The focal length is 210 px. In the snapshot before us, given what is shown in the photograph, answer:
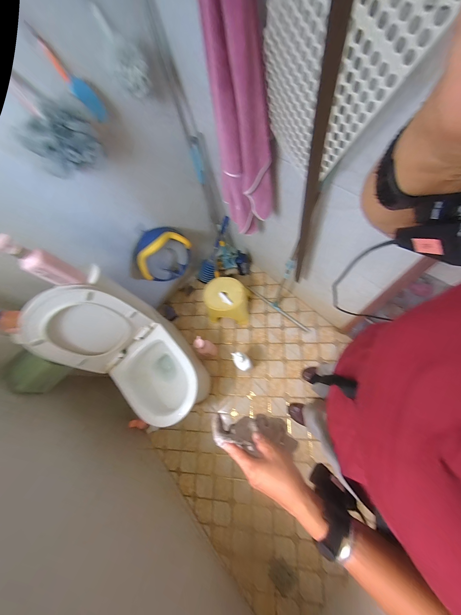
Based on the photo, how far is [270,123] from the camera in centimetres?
56.9

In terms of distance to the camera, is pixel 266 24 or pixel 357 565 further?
pixel 266 24

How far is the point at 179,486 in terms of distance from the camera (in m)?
1.14

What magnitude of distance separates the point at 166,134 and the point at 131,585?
1630 mm

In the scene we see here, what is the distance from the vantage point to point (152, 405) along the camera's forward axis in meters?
0.99

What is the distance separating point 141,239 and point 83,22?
678 millimetres

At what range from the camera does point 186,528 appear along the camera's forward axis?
1.04m

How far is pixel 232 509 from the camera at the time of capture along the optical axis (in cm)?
107.0

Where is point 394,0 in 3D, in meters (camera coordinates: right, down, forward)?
(0.213, -0.399, 0.271)

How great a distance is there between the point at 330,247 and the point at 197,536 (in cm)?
150.4

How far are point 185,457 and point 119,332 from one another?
81.1 centimetres

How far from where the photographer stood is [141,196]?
3.129ft

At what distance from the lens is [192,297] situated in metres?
1.55

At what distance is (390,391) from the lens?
0.22 metres

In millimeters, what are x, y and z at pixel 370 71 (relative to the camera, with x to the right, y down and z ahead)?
(225, -379, 336)

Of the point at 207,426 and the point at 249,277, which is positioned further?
the point at 249,277

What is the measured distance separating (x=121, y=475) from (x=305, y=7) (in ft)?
5.37

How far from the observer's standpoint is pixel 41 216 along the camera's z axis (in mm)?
786

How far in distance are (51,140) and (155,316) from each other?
76.5cm

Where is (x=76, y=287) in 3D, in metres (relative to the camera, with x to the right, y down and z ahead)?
(-0.553, -0.071, 0.751)

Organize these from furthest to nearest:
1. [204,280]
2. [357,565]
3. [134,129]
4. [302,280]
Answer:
[204,280]
[302,280]
[134,129]
[357,565]

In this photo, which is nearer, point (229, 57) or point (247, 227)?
point (229, 57)

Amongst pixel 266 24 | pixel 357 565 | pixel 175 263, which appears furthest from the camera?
pixel 175 263
